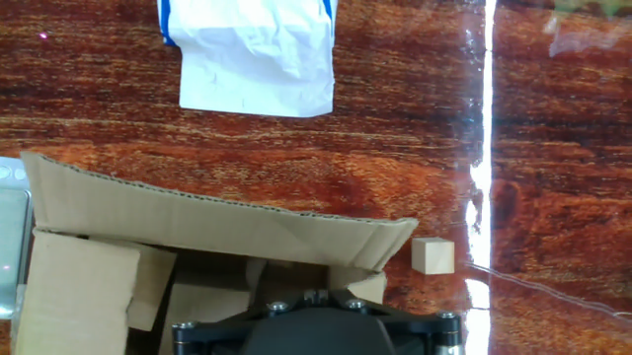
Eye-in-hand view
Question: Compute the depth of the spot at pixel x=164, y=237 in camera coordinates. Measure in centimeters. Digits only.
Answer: 24.7

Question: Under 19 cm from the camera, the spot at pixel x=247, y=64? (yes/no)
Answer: No.

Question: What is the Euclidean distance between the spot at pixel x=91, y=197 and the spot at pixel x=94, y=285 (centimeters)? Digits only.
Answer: 5.6

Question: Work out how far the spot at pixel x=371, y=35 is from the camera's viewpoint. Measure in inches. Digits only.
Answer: 17.2

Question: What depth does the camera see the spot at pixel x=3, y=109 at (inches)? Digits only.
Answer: 14.0

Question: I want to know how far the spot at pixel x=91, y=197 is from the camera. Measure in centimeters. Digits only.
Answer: 22.1

